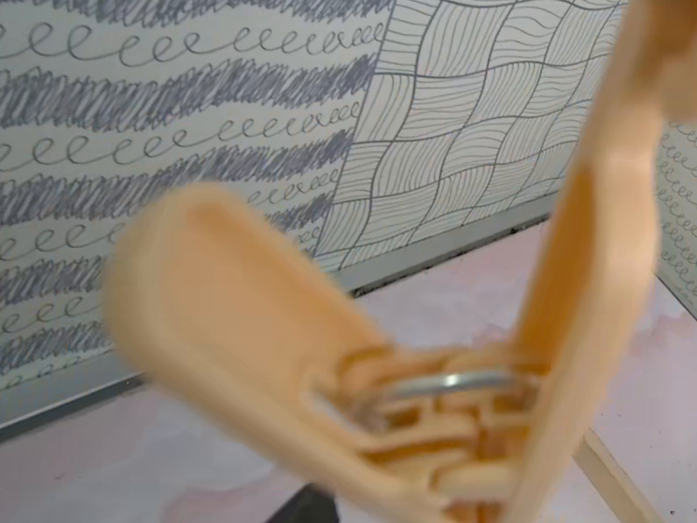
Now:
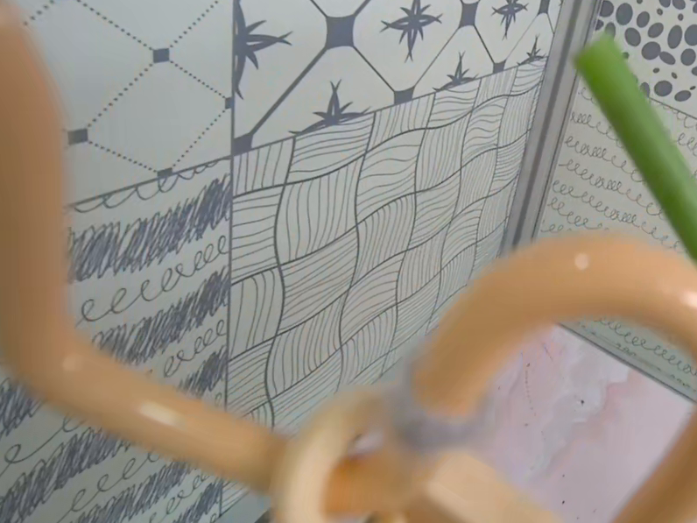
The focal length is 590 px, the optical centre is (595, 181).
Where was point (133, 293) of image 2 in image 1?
[300, 41]
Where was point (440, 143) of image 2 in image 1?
[578, 25]
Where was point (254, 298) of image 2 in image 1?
[387, 96]
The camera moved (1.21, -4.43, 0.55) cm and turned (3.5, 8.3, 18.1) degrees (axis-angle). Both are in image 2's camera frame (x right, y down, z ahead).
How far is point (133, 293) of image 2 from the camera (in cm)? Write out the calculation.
In image 1: (300, 41)
Lens distortion: small, but non-square pixels can throw off triangulation
Depth ≈ 28.9 cm
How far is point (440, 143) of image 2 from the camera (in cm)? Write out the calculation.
In image 1: (578, 25)
Lens distortion: small, but non-square pixels can throw off triangulation
Depth ≈ 50.4 cm
